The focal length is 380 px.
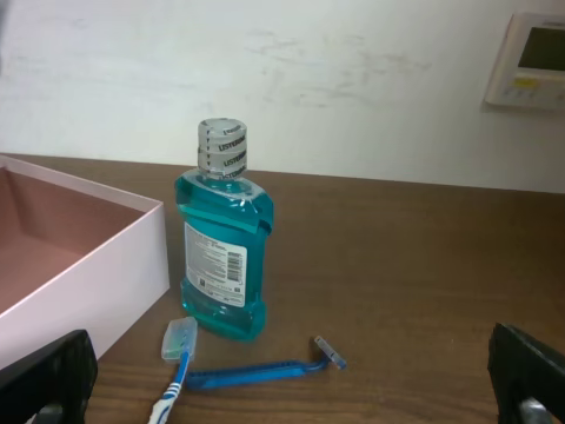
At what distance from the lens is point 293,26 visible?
525mm

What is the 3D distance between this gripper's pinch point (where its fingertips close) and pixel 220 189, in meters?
0.17

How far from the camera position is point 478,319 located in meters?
0.37

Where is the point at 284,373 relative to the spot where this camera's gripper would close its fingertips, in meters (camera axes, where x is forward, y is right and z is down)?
(0.191, 0.003, 0.087)

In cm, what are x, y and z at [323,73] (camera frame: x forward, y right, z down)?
(55.8, 5.9, -20.2)

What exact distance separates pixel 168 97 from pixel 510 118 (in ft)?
1.74

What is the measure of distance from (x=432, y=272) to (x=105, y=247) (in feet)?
1.11

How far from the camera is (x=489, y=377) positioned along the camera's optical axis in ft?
1.01

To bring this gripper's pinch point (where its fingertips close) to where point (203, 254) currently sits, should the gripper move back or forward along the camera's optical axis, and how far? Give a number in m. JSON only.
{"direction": "forward", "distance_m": 0.186}

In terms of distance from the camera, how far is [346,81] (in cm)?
56.5

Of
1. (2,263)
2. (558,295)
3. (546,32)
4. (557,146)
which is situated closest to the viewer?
(2,263)

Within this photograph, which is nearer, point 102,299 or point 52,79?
point 102,299

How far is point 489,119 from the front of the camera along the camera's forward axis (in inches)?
23.68

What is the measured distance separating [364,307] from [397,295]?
0.04 m

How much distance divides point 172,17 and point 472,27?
417mm

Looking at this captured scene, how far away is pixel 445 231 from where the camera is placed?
515mm

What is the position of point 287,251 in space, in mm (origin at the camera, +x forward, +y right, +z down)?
(438, 6, 45)

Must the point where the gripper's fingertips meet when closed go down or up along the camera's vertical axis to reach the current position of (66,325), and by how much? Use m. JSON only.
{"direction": "down", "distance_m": 0.040}

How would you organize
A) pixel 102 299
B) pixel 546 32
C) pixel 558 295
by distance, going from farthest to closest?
1. pixel 546 32
2. pixel 558 295
3. pixel 102 299

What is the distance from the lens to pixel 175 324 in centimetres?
31.3

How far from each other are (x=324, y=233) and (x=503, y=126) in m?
0.36

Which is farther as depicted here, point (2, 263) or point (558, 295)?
point (558, 295)

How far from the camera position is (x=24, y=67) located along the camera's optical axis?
540mm

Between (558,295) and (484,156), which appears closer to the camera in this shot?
(558,295)

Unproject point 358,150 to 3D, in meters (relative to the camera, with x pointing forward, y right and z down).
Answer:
(0.620, 0.123, -0.100)

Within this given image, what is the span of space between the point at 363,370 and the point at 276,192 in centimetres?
31.6

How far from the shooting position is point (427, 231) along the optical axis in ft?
1.67
